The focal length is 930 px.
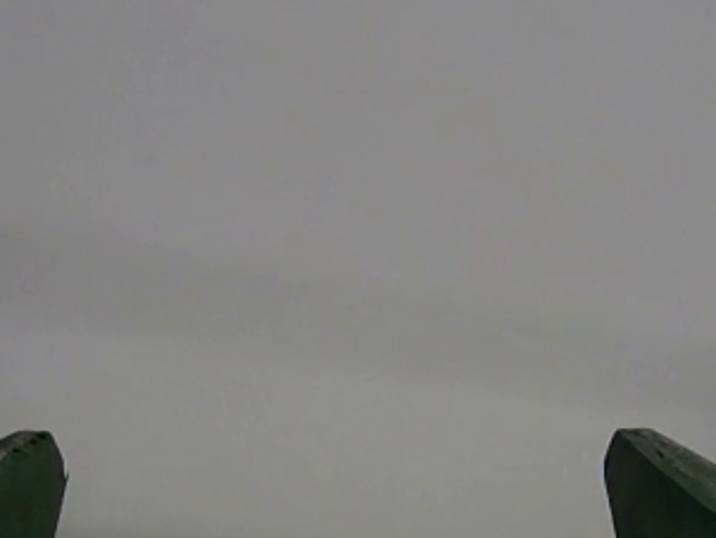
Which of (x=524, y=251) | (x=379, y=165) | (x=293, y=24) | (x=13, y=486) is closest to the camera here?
(x=13, y=486)

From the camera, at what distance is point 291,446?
2.587 ft

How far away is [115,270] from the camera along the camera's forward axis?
69.1 centimetres

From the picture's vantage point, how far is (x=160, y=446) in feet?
2.502

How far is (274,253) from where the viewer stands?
2.332 feet

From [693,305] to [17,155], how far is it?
560 millimetres

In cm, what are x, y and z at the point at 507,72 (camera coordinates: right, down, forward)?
(10.8, -14.1, 68.5)

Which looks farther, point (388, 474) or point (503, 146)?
point (388, 474)

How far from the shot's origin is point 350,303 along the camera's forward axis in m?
0.741

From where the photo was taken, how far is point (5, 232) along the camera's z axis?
0.663 metres

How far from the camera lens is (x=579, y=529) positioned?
89.7cm

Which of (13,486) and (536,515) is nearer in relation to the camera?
(13,486)

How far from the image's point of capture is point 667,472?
0.401ft

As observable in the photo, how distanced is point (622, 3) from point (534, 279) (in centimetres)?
22.0

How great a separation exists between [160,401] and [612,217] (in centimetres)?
39.3

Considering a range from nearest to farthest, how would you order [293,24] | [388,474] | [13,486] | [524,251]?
[13,486] < [293,24] < [524,251] < [388,474]

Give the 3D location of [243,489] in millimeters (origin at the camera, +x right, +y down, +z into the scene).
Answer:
(-99, 191, 798)

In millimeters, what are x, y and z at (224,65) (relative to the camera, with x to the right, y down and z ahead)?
(-90, -137, 644)

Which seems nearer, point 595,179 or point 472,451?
point 595,179

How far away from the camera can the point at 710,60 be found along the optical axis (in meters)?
0.712

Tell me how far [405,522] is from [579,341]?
0.761 feet

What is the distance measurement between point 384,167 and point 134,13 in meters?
0.204

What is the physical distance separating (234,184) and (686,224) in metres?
0.371
